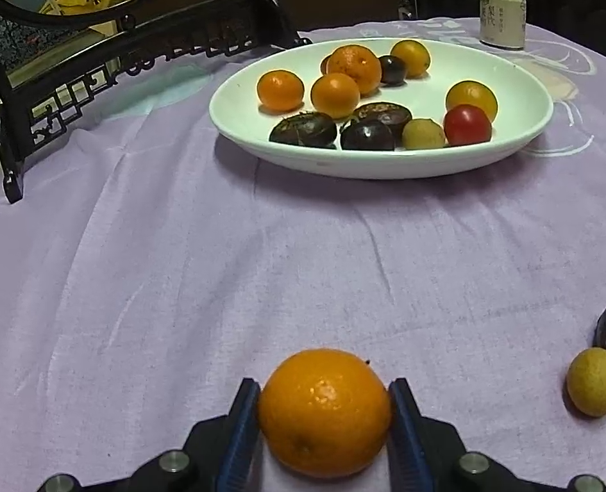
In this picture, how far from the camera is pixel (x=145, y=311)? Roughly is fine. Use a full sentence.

Seen from the camera, pixel (x=145, y=311) lies at a depth of 18 centimetres.

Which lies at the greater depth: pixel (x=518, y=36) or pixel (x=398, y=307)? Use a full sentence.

Between pixel (x=518, y=36) and pixel (x=398, y=307), the more distant from the lens is pixel (x=518, y=36).

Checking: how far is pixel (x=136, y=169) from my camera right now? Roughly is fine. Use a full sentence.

Looking through the camera, pixel (x=136, y=169) is about 30 centimetres away.

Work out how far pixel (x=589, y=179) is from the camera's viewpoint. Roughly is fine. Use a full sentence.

The depth of pixel (x=589, y=179) is 21 centimetres.

